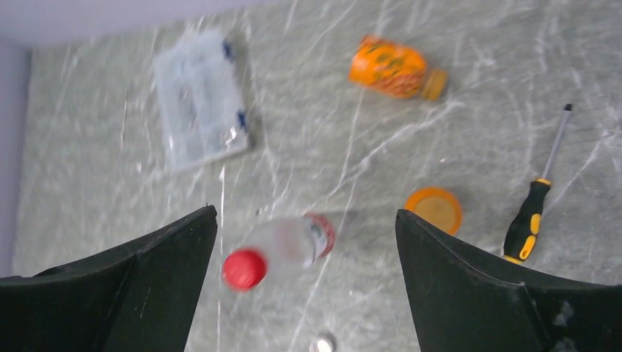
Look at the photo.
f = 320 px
Facing the lens head-on, would the orange cap located at (x=434, y=209) be off to your left or right?
left
If the bottle located at (x=290, y=240) slides left in the image, does the sideways gap between it and the orange cap located at (x=434, y=209) get smaller?
no
